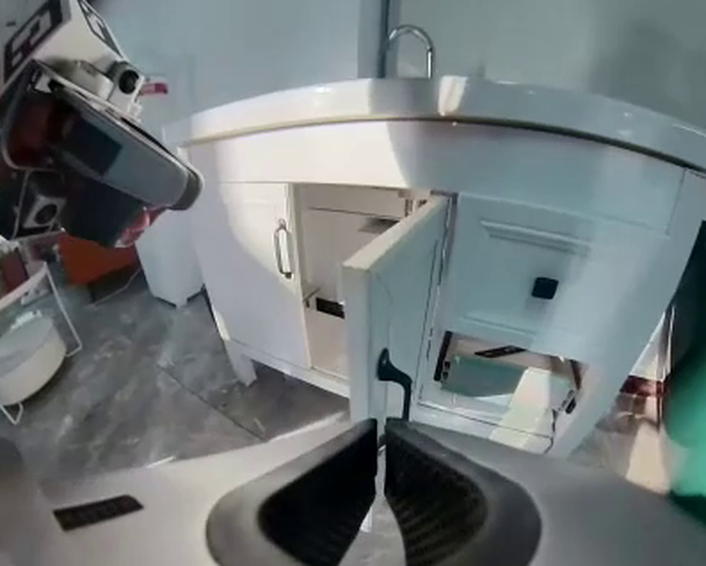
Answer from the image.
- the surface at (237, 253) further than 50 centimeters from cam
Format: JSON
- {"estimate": true}
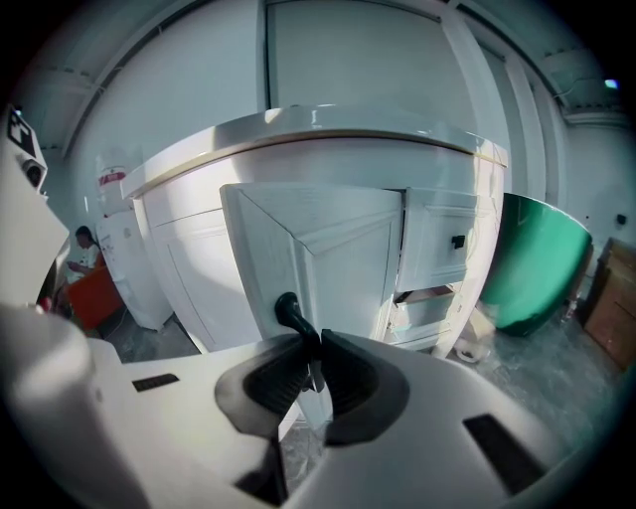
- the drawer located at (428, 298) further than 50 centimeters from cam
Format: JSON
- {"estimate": false}
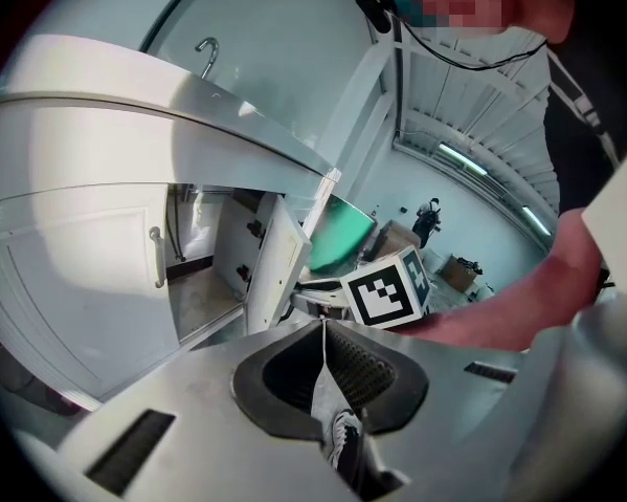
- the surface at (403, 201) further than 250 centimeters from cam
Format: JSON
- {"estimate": true}
